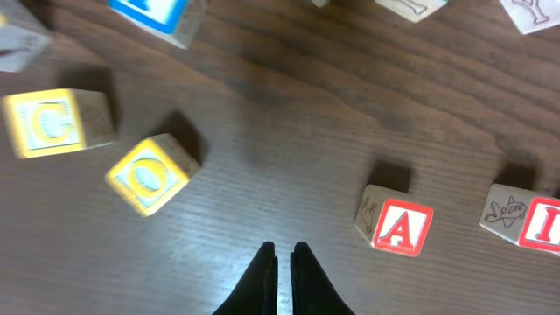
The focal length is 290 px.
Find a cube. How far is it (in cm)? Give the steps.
Pixel: (59, 122)
Opposite edges: (54, 90), (63, 153)
Size in pixels = √((63 - 54)² + (153 - 90)²) = 64 px
Actual size ≈ 3.0 cm
Depth = focal length × actual size / size in pixels = 290 × 3.0 / 64 = 13.6 cm
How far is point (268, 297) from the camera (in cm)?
7.4
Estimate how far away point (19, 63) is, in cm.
15.3
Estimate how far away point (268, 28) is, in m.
0.163
